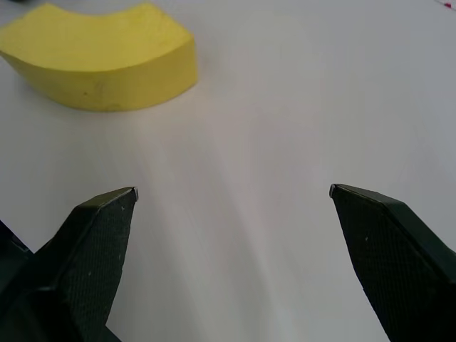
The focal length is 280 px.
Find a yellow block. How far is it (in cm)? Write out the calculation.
Pixel: (100, 64)
Endpoints: (98, 15), (99, 111)
Size in pixels = √((99 − 98)² + (111 − 15)²) = 96 px
Actual size ≈ 6.2 cm
Distance = focal length × actual size / size in pixels = 280 × 6.2 / 96 = 18.1 cm
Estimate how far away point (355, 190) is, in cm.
9.0
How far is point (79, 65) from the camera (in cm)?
16.8
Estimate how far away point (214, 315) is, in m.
0.146
